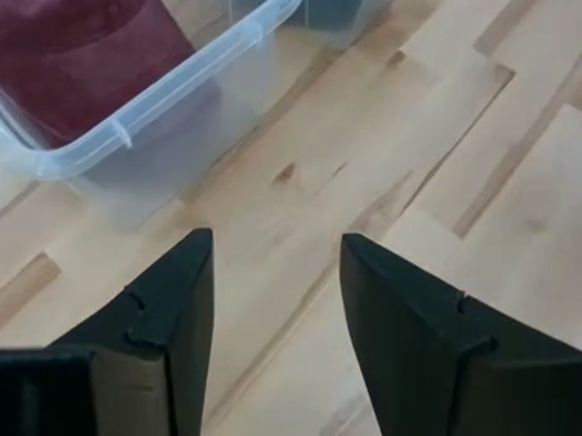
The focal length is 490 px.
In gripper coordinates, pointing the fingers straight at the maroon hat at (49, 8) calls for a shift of 127 mm to the left and 45 mm up.
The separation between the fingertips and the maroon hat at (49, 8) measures 257 mm.
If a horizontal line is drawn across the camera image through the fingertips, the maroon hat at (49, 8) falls above it.
